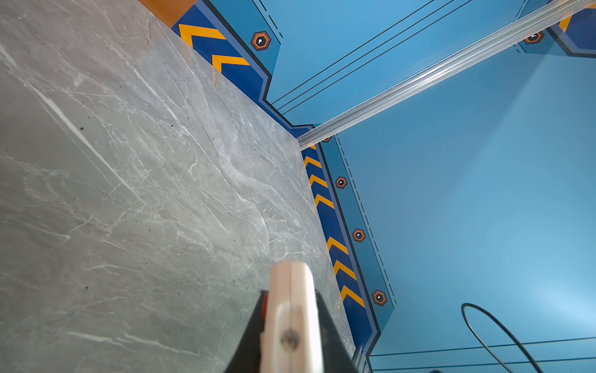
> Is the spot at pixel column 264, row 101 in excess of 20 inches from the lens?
yep
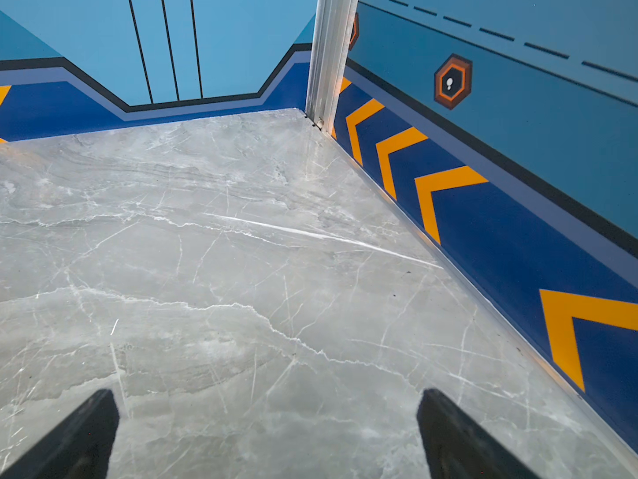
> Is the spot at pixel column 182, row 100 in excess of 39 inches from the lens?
nope
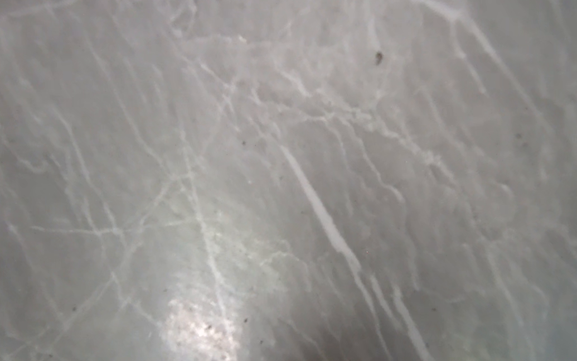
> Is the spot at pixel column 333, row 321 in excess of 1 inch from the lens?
yep
